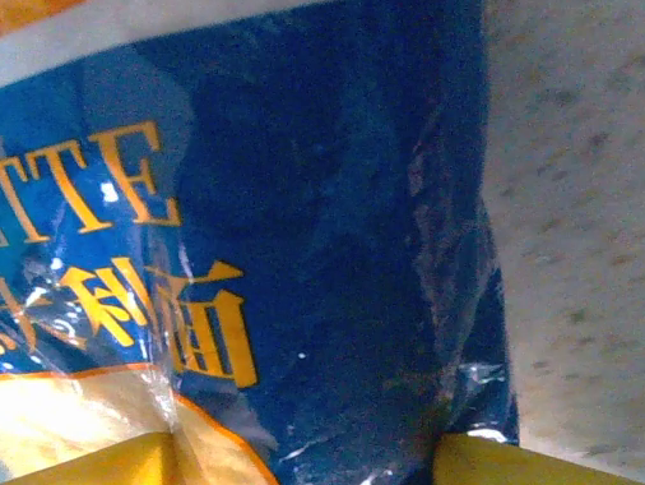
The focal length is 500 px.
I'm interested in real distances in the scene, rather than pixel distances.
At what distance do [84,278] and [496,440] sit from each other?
2.87 inches

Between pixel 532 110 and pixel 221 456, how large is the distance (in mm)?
74

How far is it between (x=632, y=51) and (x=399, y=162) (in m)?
0.041

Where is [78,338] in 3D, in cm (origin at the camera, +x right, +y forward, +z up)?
(-4.1, 8.0, -1.6)

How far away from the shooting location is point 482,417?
0.085 meters

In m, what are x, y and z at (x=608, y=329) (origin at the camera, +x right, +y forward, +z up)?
(0.049, 0.087, -0.015)

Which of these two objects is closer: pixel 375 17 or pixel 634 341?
pixel 375 17

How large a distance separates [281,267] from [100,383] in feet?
0.149

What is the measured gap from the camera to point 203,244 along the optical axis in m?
0.062

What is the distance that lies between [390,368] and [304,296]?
0.018 meters

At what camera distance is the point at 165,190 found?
6.1 centimetres

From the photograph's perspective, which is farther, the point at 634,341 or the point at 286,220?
the point at 634,341

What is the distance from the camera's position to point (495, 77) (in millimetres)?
84

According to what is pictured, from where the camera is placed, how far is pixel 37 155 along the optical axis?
65 millimetres

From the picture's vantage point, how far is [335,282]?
0.215ft

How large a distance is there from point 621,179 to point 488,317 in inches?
1.17

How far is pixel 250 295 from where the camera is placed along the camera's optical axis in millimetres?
64

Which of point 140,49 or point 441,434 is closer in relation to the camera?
point 140,49

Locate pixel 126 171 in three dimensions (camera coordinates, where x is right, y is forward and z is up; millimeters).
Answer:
(-24, 62, 9)

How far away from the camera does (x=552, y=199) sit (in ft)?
0.279

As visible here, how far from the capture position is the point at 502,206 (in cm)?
8.9
